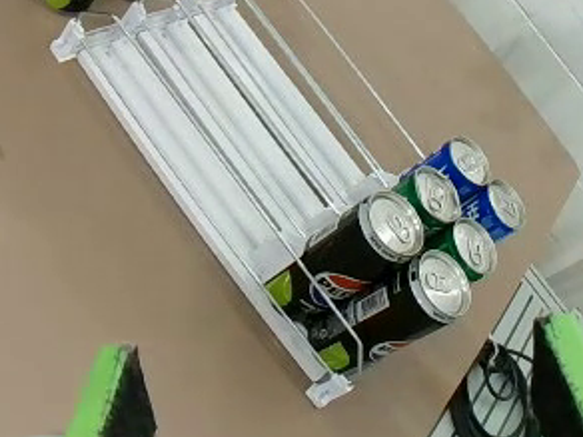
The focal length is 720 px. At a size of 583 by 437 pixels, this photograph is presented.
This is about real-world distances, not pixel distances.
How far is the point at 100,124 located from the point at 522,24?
66.75 inches

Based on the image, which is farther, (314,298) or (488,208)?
(488,208)

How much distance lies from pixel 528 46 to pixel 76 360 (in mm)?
1833

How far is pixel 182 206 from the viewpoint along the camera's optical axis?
0.597m

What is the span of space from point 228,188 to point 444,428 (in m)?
0.446

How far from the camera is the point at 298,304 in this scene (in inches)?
22.58

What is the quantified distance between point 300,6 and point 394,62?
0.149 m

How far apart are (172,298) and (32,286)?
11.3 centimetres

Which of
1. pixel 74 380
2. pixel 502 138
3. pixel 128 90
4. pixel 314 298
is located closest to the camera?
pixel 74 380

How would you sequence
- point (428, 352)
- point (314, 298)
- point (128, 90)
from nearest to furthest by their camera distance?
point (314, 298)
point (128, 90)
point (428, 352)

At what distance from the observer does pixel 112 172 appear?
1.890 feet

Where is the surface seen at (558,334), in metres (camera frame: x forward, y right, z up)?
(0.133, 0.051, -0.023)

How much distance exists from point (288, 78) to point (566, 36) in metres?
1.455

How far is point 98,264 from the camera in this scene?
0.531 m

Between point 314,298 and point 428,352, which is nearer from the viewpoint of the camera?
point 314,298

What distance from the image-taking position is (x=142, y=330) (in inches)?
20.82

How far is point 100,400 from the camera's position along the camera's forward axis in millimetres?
133

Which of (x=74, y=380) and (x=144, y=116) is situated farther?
(x=144, y=116)

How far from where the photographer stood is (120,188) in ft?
1.881

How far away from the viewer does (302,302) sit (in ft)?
1.874

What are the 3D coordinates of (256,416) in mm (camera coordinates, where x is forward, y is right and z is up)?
(554, -29, -155)

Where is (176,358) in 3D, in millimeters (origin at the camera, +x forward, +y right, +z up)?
(536, -87, -106)

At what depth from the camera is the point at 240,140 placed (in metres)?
0.669
